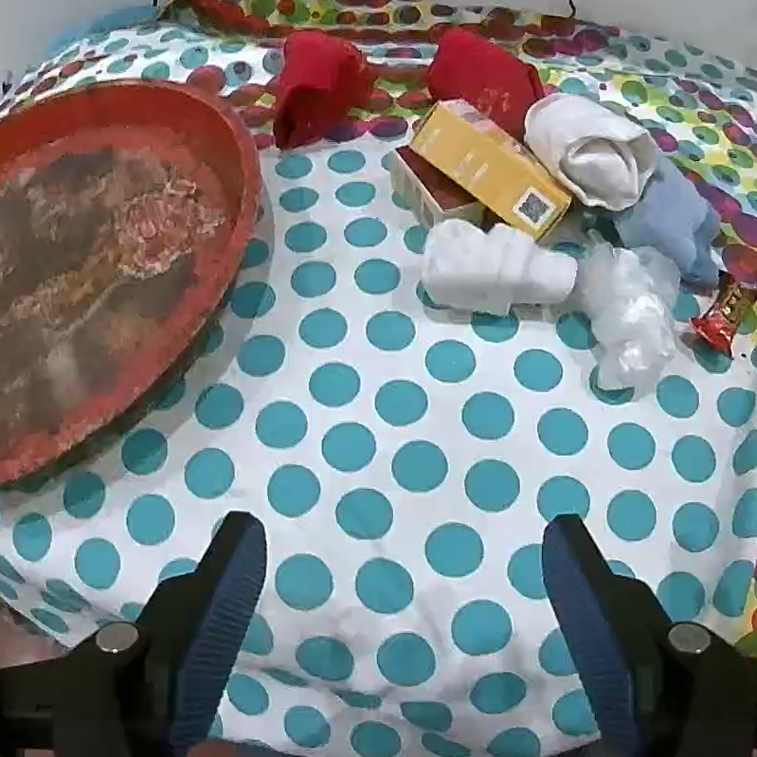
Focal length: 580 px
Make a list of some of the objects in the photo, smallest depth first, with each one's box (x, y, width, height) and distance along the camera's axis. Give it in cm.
clear plastic bag: [573, 235, 107, 155], 25.8 cm
white cloth roll: [423, 220, 154, 95], 26.7 cm
red snack wrapper: [689, 273, 67, 80], 27.2 cm
white cloth roll: [525, 93, 133, 118], 27.4 cm
yellow cardboard box: [410, 100, 161, 139], 28.2 cm
blue cloth: [613, 153, 107, 133], 29.0 cm
red cloth: [274, 30, 101, 119], 32.6 cm
red cloth: [426, 27, 118, 113], 34.9 cm

